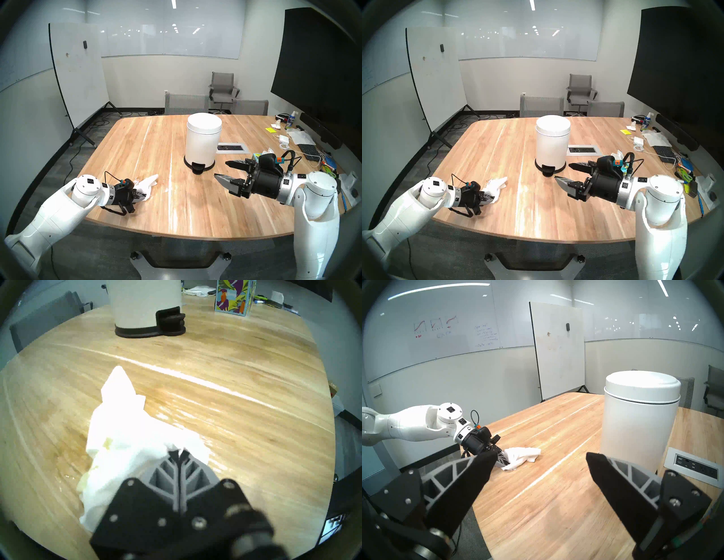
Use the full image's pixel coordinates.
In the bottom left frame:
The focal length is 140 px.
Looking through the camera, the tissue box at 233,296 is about 38 cm away.
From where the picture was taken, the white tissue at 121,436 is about 14 cm away.
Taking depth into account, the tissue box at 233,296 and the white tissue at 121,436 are 54 cm apart.
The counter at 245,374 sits 20 cm from the camera.
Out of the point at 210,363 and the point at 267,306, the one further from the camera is the point at 267,306.
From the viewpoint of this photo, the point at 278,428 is 14 cm away.
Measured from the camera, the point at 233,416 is 15 cm away.
